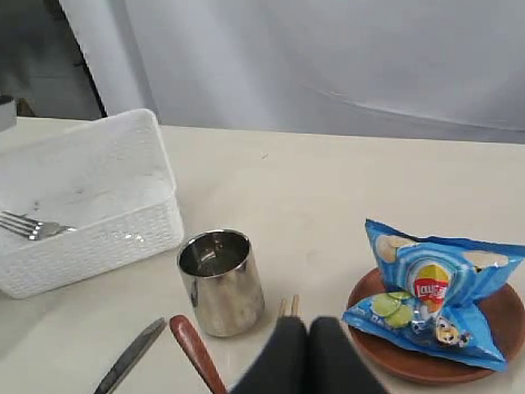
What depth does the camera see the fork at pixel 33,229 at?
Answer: 26.8 inches.
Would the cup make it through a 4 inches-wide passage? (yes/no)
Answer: Yes.
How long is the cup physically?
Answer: 3.9 inches.
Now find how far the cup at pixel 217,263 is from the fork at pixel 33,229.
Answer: 11.6 inches.
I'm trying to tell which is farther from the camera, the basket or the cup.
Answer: The basket.
